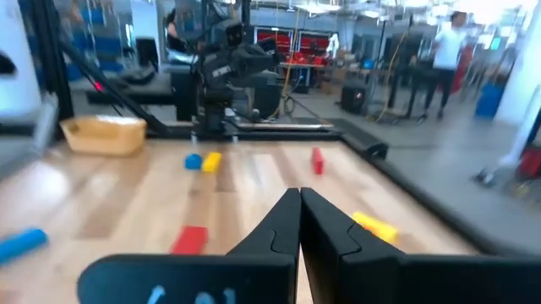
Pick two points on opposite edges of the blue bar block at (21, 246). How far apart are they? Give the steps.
Physical size: about 2.6 cm
Endpoints: (15, 234), (25, 253)
Size in pixels = sqrt((25 - 15)^2 + (253 - 234)^2) = 21 px
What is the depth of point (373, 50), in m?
4.661
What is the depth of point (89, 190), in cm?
46.0
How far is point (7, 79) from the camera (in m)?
0.539
